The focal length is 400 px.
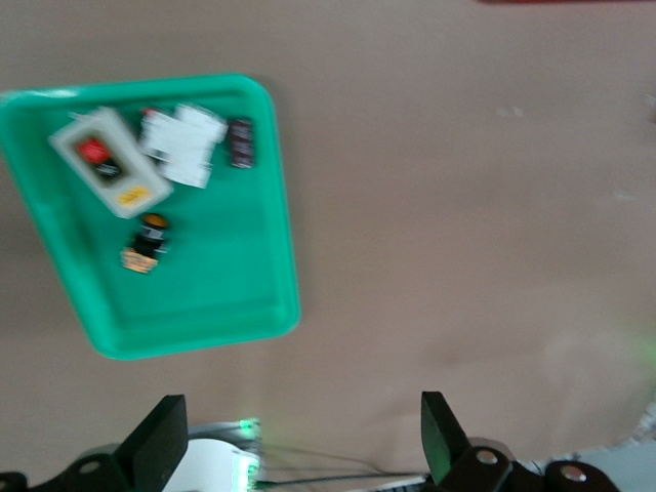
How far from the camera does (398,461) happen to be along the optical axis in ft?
2.596

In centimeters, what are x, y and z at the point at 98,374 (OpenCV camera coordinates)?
(-33.2, 17.7, 56.2)

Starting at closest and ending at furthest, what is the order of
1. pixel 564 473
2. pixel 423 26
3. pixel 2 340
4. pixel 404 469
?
pixel 564 473, pixel 423 26, pixel 2 340, pixel 404 469

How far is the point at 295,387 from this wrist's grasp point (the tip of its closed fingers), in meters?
0.507

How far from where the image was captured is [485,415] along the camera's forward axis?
2.526 ft

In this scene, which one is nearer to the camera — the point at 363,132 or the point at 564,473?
the point at 564,473

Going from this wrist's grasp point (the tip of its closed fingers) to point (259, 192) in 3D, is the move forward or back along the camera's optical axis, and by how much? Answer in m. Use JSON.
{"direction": "forward", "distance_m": 0.310}

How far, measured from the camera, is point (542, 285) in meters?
0.633

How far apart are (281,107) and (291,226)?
14.5cm

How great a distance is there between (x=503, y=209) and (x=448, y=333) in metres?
0.220

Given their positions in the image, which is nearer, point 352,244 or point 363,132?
point 363,132

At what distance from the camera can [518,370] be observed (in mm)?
722

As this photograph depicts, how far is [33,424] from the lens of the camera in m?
0.583

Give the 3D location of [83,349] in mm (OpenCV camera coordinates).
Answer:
(-338, 135, 538)

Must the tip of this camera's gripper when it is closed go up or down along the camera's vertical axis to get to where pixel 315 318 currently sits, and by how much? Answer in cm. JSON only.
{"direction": "down", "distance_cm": 3.7}

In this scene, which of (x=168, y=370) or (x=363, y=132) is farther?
(x=168, y=370)

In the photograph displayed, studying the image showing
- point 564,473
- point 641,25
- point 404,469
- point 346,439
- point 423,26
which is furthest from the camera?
point 404,469

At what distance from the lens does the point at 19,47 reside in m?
0.371

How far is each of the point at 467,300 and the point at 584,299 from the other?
0.220m

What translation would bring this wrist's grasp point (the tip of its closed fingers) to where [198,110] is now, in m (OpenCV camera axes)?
(-0.124, -0.204, 0.235)

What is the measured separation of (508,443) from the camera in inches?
32.74

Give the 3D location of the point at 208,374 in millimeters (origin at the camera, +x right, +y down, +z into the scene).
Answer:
(-185, 187, 597)

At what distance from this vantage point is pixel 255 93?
0.408 meters

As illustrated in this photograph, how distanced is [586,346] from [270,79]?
0.714 metres

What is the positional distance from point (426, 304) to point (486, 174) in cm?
21.1

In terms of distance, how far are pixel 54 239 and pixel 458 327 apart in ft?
1.868

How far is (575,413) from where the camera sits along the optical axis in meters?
0.823
